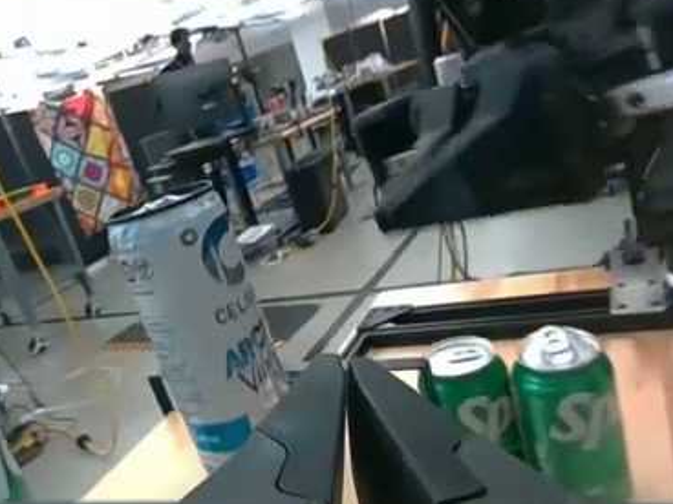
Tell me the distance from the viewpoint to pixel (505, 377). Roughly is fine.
0.4 meters.

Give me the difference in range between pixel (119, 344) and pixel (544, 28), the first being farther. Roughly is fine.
3.2 meters.

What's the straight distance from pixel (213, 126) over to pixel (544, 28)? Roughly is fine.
4.2 meters.

